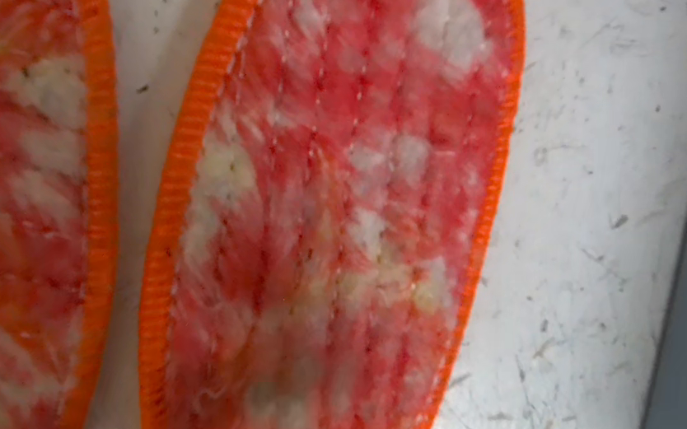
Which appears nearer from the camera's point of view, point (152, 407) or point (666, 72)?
point (152, 407)

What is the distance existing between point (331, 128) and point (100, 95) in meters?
0.042

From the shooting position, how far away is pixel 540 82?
0.131 meters

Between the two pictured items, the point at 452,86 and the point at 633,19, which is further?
the point at 633,19

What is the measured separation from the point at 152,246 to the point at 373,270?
0.045 m

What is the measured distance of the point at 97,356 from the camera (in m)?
0.098

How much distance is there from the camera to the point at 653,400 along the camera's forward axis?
16.3 cm

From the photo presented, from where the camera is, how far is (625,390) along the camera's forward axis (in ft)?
0.531

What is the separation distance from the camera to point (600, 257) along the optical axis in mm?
148

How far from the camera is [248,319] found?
10.9cm

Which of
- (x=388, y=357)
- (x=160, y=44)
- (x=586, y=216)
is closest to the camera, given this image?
(x=160, y=44)

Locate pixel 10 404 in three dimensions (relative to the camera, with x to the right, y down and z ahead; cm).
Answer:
(-5.8, 3.1, 9.1)

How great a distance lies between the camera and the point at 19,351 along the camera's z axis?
9.0cm

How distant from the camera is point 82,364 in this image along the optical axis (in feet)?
0.314

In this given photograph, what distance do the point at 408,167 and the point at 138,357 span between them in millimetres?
64

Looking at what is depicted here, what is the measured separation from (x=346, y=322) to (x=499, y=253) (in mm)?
44

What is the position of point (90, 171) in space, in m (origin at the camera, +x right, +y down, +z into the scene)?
(-0.043, -0.007, 0.091)
